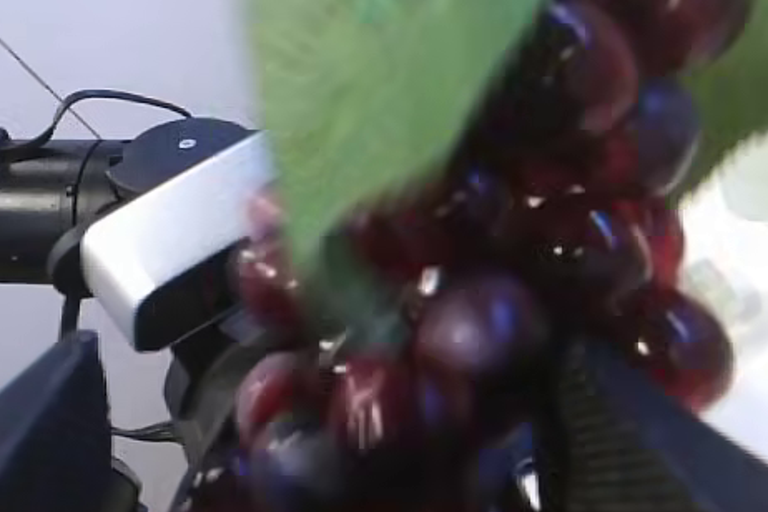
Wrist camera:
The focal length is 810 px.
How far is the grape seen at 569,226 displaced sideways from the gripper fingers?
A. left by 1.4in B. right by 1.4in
B
